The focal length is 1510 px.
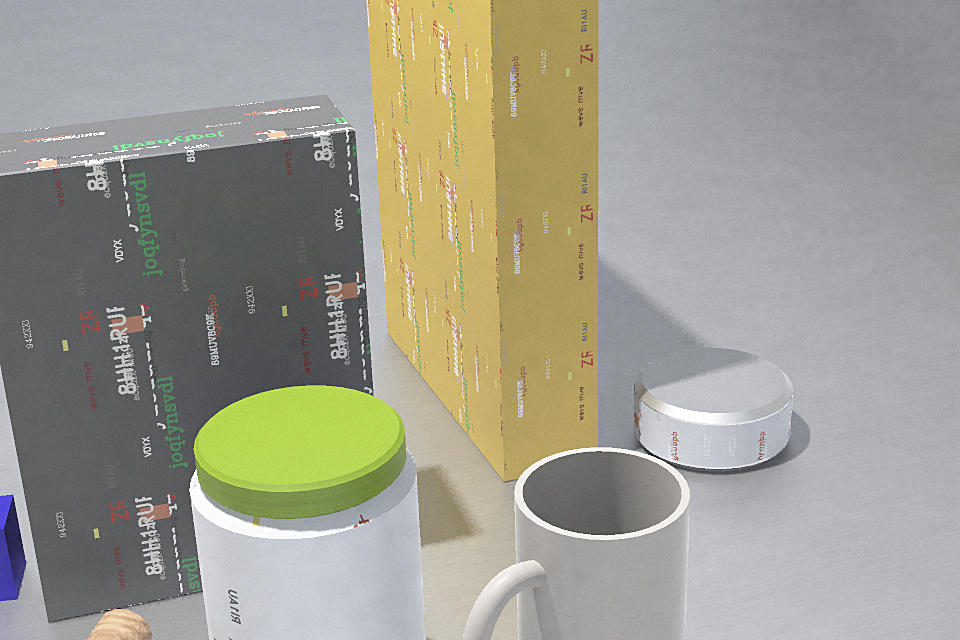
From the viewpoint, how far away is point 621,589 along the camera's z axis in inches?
21.57

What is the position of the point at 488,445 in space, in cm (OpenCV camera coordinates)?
(0.5, 6.7, 80.7)

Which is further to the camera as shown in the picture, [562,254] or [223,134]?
[562,254]

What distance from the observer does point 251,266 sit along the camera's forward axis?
25.76 inches

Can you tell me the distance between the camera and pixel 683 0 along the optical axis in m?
1.75

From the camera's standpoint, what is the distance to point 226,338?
66.4 cm

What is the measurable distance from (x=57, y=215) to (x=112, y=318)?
0.170ft

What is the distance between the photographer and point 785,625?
675mm

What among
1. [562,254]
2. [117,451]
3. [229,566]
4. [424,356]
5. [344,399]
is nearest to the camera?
[229,566]

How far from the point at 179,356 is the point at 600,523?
0.652 feet

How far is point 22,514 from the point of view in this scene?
0.78 m

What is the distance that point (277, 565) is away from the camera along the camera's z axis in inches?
22.07

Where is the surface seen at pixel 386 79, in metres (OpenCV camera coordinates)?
(-0.053, -0.137, 0.862)

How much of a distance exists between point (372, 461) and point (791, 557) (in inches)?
10.01

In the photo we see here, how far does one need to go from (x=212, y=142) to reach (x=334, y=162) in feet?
0.17

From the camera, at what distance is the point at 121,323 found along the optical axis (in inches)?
25.45

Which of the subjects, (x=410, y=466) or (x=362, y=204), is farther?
(x=362, y=204)
